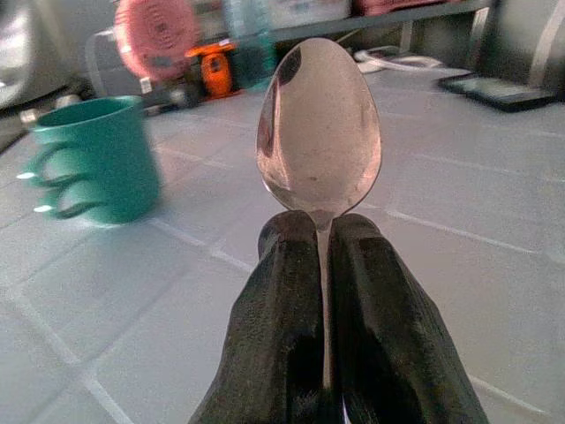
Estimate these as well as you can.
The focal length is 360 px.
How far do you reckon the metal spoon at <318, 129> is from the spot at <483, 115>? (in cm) Roughly 40 centimetres in a straight line.
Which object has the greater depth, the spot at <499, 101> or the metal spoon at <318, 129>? The spot at <499, 101>, by depth.
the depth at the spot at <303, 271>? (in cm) The depth is 7 centimetres.
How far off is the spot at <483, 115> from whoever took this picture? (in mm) Around 431 millimetres.
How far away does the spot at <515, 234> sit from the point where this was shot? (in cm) It's 24 centimetres away.
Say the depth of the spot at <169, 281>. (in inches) Maybe 9 inches.
